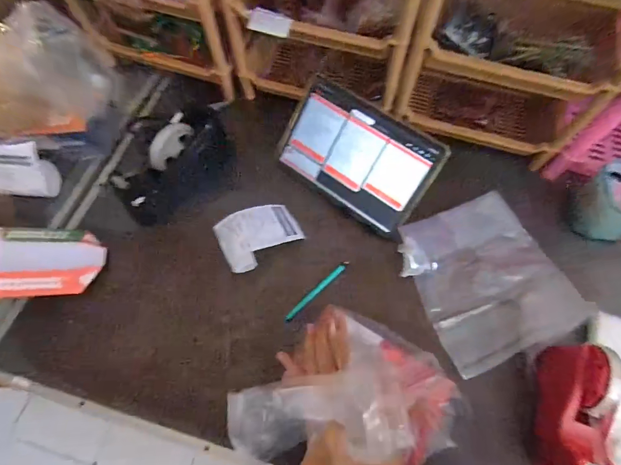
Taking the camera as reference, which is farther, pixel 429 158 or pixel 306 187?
pixel 306 187

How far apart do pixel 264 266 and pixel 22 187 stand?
0.373 meters

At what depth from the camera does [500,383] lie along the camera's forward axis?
0.475 metres

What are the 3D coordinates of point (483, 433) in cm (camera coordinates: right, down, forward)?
(23.0, 26.5, 46.2)

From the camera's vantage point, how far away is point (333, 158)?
59.6cm

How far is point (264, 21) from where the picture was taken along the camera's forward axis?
51.9 cm

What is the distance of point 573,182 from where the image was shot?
22.91 inches

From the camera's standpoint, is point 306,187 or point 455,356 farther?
point 306,187

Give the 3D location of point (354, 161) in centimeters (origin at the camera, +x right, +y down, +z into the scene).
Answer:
(7.5, -11.9, 58.6)

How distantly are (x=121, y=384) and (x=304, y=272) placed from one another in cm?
31.2

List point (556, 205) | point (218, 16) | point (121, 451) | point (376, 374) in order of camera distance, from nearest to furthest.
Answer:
point (376, 374)
point (218, 16)
point (556, 205)
point (121, 451)

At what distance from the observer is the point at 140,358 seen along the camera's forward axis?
544 millimetres

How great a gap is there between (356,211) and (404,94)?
209mm

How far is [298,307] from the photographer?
0.528 metres

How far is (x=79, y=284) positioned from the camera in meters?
0.535

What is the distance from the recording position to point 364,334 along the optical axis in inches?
17.39

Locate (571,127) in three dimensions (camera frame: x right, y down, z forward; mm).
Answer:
(406, -163, 538)

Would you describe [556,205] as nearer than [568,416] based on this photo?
No

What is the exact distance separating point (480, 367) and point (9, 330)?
0.666 meters

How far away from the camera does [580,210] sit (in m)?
0.583

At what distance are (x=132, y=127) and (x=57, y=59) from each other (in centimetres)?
15.1

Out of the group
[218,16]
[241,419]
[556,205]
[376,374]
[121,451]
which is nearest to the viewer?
[241,419]

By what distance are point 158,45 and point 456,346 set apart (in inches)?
27.49
